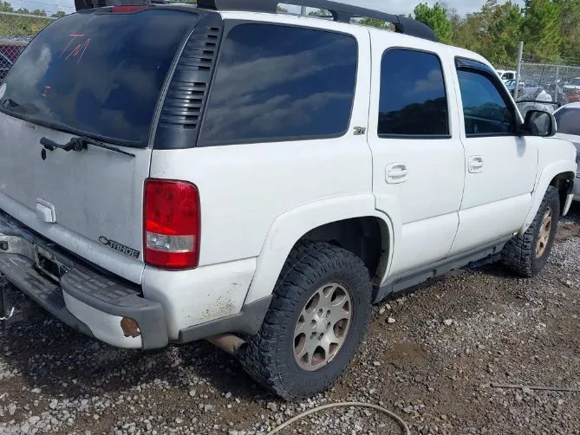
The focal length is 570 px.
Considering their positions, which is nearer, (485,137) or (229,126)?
(229,126)

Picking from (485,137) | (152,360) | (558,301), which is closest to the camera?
(152,360)

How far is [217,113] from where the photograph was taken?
2.41 m

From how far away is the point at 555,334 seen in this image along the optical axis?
13.8 feet

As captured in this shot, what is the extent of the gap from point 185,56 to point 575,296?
4083mm

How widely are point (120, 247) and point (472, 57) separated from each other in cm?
291

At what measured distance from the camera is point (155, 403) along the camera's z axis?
2995mm

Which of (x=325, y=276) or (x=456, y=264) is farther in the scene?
(x=456, y=264)

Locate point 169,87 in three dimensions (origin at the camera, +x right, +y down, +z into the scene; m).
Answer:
(-0.50, -0.54, 2.33)

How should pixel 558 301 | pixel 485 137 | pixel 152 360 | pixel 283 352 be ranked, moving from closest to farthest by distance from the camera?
pixel 283 352, pixel 152 360, pixel 485 137, pixel 558 301

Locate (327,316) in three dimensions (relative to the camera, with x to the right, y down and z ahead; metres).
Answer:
(0.20, 0.53, 3.11)

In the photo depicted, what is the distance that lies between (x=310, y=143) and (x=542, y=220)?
3.13 metres

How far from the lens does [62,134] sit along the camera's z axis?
2.65 meters

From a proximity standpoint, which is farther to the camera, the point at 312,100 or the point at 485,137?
the point at 485,137

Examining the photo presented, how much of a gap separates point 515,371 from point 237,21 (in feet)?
8.89

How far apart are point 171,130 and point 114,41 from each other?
2.44ft

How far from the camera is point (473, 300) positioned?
185 inches

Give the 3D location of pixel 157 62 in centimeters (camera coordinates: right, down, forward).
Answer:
(-57, -67, 243)

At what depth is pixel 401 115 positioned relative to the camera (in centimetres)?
332

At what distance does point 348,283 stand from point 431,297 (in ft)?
5.80

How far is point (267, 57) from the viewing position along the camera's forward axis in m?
2.63

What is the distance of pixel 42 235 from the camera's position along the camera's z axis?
2.94 m

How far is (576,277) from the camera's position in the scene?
5.42 meters
